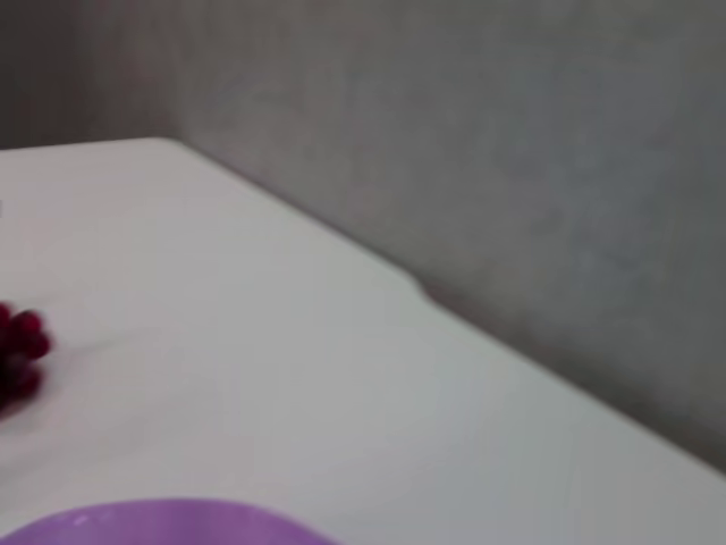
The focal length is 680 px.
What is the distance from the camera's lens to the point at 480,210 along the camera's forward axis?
0.599 metres

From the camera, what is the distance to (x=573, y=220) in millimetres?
545

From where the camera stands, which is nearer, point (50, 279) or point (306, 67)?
point (50, 279)

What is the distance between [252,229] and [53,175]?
21.8 centimetres

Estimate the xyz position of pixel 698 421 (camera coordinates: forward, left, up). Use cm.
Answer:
(51.9, -24.5, -11.0)

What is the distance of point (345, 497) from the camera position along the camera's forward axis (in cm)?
40.3

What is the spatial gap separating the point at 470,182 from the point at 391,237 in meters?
0.110

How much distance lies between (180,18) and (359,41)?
11.59 inches

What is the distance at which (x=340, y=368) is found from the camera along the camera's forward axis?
520 mm

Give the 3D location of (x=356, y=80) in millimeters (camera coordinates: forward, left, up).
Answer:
(660, 13, 186)

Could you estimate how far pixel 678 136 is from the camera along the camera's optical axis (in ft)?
1.573

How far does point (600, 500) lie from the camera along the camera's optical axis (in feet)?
1.485

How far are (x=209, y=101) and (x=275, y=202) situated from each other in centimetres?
15.2

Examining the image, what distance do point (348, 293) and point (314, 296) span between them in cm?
3.5

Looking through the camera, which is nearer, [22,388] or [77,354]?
[22,388]

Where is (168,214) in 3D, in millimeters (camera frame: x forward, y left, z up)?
(705, 207, 61)

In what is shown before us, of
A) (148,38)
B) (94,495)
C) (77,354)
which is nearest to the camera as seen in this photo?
(94,495)

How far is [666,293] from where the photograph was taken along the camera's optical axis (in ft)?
1.677

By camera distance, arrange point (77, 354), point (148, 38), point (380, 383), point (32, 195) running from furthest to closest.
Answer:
point (148, 38), point (32, 195), point (380, 383), point (77, 354)

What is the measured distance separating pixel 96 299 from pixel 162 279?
6.2 centimetres

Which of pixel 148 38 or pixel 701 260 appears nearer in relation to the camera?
pixel 701 260

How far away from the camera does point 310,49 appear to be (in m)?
0.692

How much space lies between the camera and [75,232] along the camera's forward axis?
0.625 metres
